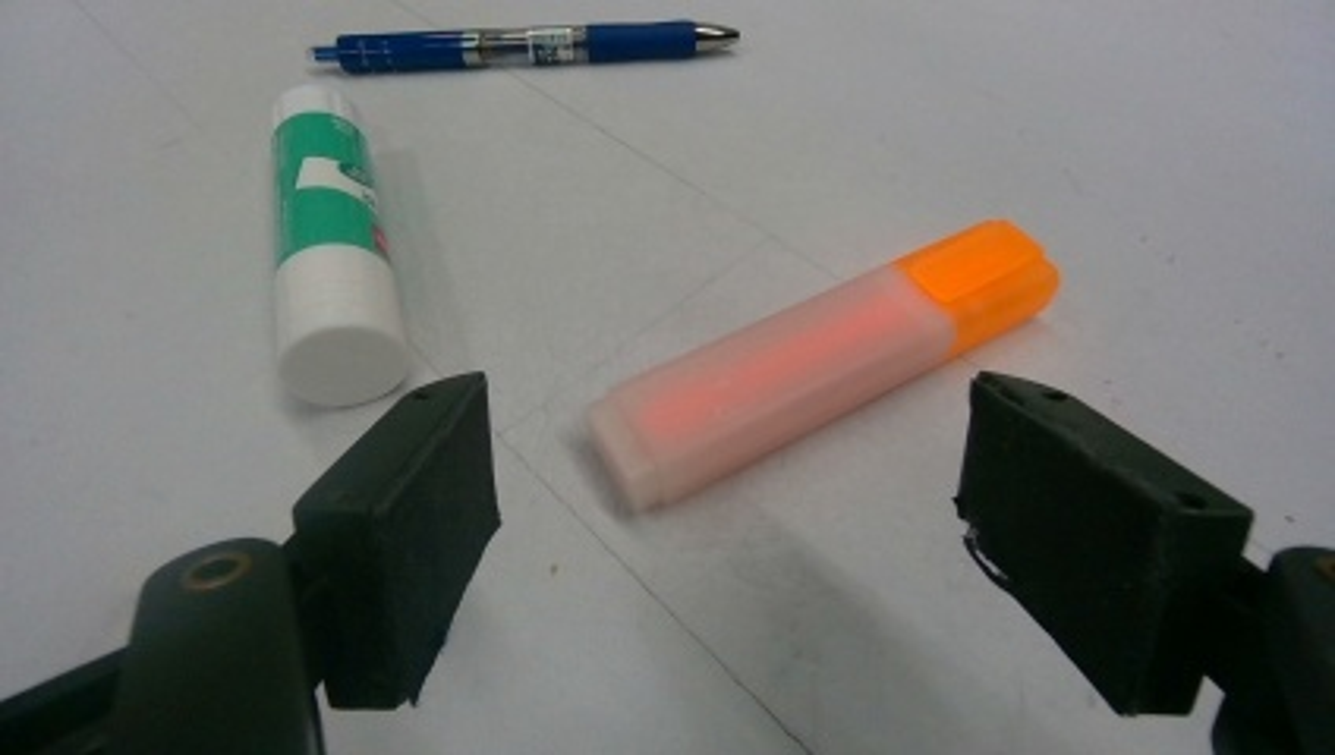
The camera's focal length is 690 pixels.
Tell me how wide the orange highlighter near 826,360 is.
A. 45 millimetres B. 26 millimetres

B

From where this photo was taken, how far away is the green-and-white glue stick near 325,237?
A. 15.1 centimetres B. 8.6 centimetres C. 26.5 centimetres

A

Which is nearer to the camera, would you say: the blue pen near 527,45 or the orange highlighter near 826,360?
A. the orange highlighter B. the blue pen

A

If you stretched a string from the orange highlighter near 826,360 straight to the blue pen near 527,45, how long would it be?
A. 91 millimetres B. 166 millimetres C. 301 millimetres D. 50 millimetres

B

